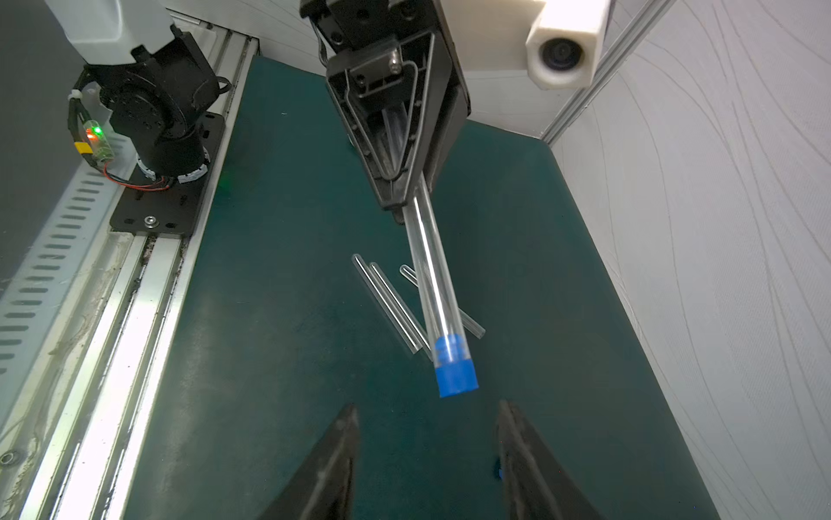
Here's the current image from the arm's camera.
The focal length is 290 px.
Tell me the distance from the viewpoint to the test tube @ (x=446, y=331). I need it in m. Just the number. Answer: 0.120
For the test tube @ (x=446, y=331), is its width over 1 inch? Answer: no
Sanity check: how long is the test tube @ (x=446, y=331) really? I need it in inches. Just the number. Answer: 3.6
